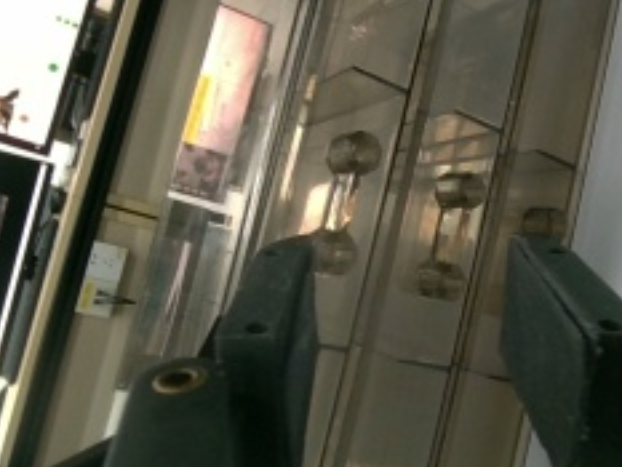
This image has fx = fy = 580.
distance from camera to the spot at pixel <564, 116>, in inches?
Roughly 7.1 inches.
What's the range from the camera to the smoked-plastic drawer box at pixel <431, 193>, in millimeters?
Roughly 161 millimeters.
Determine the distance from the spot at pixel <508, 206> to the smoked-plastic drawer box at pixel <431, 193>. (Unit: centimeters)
Roughly 2.8 centimeters.
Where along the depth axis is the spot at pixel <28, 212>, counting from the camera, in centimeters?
Roughly 155.2 centimeters.
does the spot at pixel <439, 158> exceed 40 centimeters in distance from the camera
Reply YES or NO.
NO.
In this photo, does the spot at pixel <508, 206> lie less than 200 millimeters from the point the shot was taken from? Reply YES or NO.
YES.
